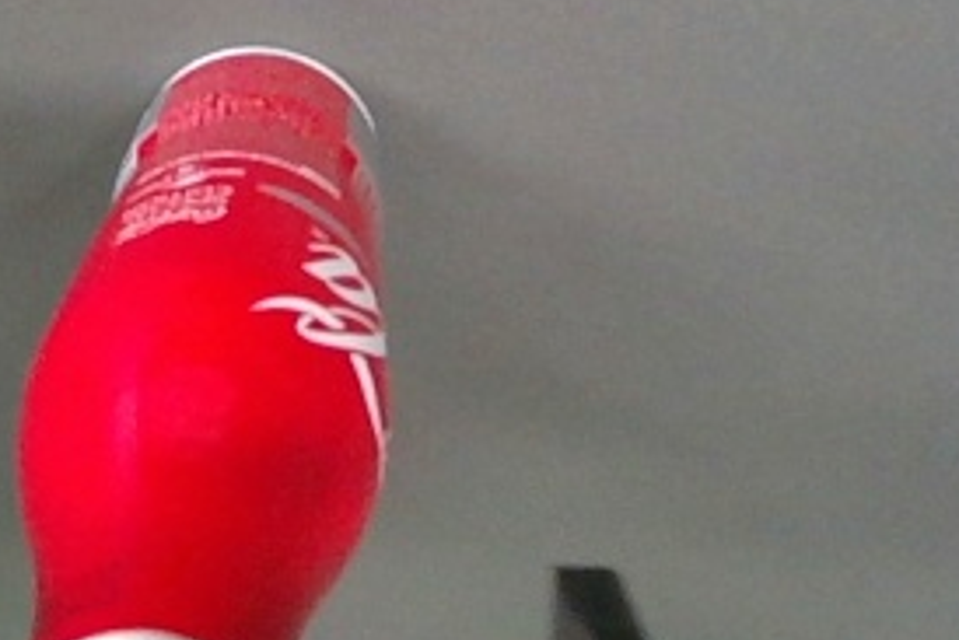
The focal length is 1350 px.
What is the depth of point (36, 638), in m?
0.131
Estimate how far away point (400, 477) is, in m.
0.319
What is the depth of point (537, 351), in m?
0.306
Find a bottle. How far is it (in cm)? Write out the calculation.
Position in the image: (208, 396)
Endpoints: (22, 503), (355, 545)
Size in pixels = √((355 − 22)² + (545 − 503)²) = 336 px
Real size ≈ 3.7 cm
Distance = focal length × real size ÷ size in pixels = 1350 × 3.7 ÷ 336 = 14.9 cm
